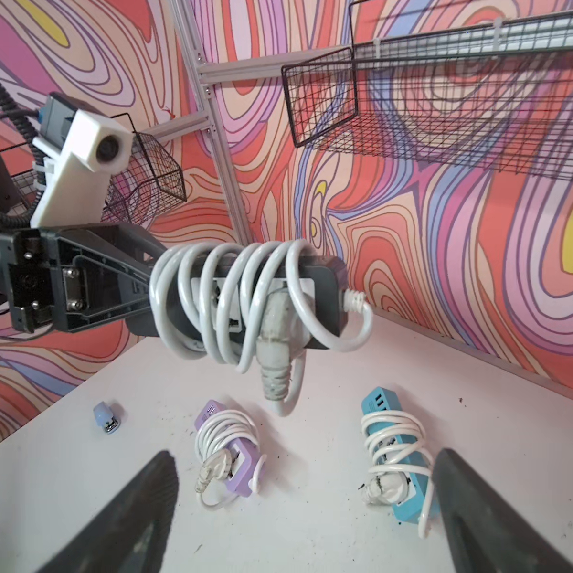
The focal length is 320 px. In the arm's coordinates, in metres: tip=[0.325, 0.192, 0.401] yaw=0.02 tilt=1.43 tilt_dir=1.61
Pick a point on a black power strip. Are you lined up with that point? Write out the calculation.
Black power strip: pixel (324, 277)
Spot straight below the gripper: below the picture
Error right in the picture ≈ 0.010 m
Error up in the picture ≈ 0.104 m
Picture right, in the arm's axes = (cos(yaw), sin(yaw)) = (cos(0.02), sin(0.02)) = (1.000, 0.020)
Picture up, in the arm's axes = (-sin(yaw), cos(yaw)) = (-0.020, 1.000)
Move = error right · picture right + error up · picture up = 0.010 · (1.000, 0.020) + 0.104 · (-0.020, 1.000) = (0.008, 0.104) m
Goal = tip + move = (0.325, 0.192) + (0.008, 0.104) = (0.333, 0.296) m
Distance to move = √(0.008² + 0.104²) = 0.104 m
Lined up (within 0.02 m)? 0.104 ≥ 0.02, so no
